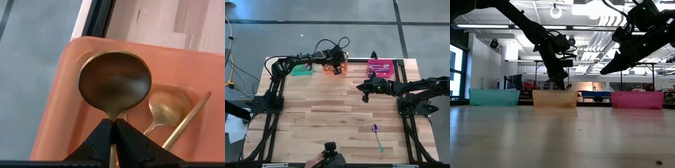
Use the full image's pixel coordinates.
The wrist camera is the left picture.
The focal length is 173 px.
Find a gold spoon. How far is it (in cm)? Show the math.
Location: (113, 84)
Edge pixels: (90, 104), (138, 57)
Size in pixels = sqrt((138 - 90)^2 + (104 - 57)^2) = 67 px
Physical size: about 3.9 cm
Distance from the camera = focal length * physical size / size in pixels = 173 * 3.9 / 67 = 10.1 cm
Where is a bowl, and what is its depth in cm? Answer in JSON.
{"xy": [86, 123], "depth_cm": 18.2}
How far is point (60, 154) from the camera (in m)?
0.17
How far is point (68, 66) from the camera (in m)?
0.14
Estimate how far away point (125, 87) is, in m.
0.10
